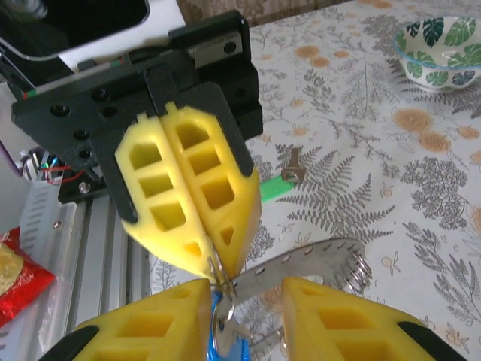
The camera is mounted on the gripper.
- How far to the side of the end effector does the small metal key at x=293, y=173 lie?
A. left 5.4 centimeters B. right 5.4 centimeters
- B
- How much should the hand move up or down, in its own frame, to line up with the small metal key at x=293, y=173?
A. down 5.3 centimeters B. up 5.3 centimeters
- A
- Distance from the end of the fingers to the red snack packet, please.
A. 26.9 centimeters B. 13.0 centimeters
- A
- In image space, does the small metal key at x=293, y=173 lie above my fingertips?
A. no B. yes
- B
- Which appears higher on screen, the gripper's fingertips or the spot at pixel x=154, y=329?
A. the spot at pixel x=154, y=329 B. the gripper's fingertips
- B
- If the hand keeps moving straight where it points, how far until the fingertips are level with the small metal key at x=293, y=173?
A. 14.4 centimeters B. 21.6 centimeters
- B
